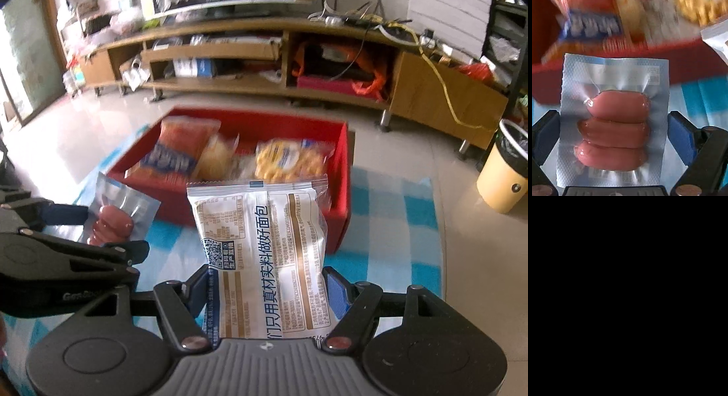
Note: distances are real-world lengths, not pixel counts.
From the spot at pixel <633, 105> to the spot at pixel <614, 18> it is 13 centimeters.
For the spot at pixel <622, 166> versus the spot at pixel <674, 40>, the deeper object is the spot at pixel <674, 40>.
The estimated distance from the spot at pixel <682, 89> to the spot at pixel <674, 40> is 5 centimeters.
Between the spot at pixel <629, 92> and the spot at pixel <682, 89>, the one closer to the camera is the spot at pixel <629, 92>.
